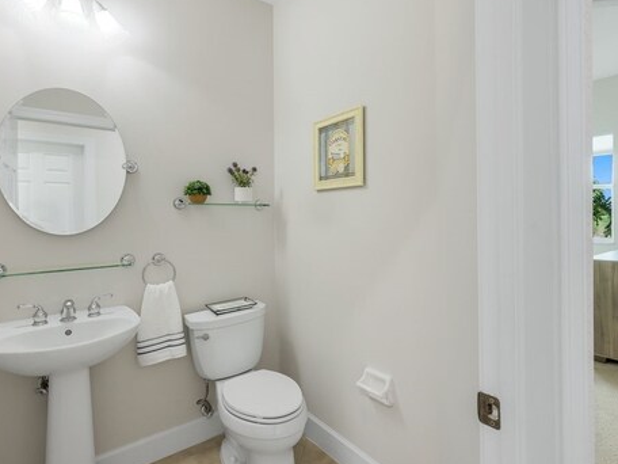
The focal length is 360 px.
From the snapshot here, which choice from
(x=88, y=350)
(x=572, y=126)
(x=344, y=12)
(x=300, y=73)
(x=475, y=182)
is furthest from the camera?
(x=300, y=73)

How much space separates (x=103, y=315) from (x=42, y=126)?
0.88 metres

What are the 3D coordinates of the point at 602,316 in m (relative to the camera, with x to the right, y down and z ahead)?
(2.42, 0.69, 2.91)

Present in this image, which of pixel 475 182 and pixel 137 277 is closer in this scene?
pixel 475 182

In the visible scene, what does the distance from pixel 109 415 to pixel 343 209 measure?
1.51 meters

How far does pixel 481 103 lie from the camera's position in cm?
69

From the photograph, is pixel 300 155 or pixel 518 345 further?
pixel 300 155

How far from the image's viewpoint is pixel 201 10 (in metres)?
1.96

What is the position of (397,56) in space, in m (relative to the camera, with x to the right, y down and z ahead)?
(0.37, -0.72, 1.43)

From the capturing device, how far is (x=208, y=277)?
2.04m

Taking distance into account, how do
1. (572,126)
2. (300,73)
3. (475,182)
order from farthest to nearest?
(300,73) → (475,182) → (572,126)

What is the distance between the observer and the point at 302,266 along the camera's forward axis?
80.9 inches

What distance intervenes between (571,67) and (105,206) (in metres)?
1.82

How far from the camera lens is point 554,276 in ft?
2.06

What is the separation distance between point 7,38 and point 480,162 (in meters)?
1.91

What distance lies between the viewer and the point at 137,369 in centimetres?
186

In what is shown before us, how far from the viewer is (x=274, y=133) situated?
7.37 ft

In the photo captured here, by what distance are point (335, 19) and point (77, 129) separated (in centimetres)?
135

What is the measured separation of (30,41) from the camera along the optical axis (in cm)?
154

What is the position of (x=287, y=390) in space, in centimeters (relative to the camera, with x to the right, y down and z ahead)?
(-9, 72, 167)

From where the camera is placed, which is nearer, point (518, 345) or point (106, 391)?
point (518, 345)

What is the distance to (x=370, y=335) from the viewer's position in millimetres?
1647

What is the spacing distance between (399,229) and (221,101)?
50.8 inches
